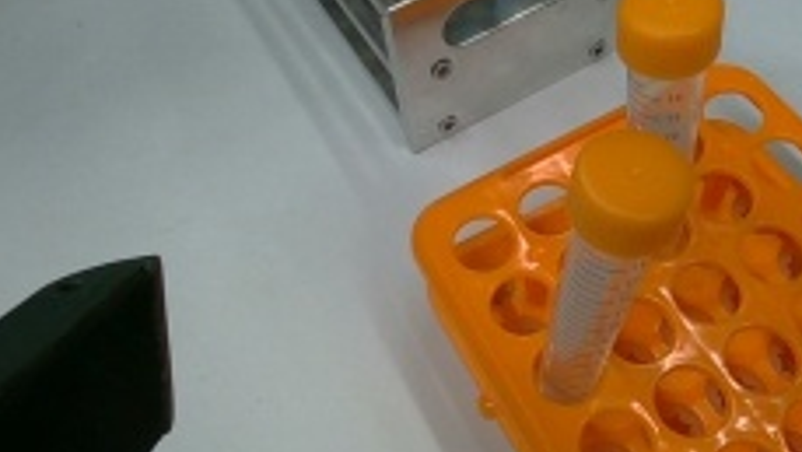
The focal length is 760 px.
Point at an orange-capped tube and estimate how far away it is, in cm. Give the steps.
Position in the image: (670, 19)
Edges: (616, 48), (701, 69)
Apparent size = sqrt((701 - 616)^2 + (69 - 48)^2) = 88 px
True size: about 1.7 cm
Depth = focal length * true size / apparent size = 760 * 1.7 / 88 = 14.7 cm
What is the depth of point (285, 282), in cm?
27.5
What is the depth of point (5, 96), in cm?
33.5
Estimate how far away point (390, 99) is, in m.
0.291
